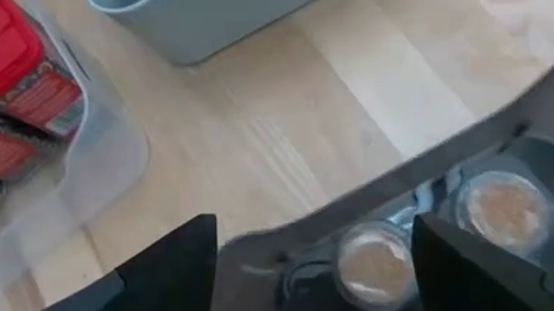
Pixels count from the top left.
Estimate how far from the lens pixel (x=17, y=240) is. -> 30.2cm
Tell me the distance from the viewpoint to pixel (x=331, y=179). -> 26.6cm
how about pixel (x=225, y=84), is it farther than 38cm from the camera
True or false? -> false
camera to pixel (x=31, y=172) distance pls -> 30.4cm
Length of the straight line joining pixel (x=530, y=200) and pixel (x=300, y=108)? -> 14.0cm
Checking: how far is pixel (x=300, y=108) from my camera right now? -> 28.1cm
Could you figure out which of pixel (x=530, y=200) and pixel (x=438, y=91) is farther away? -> pixel (x=438, y=91)
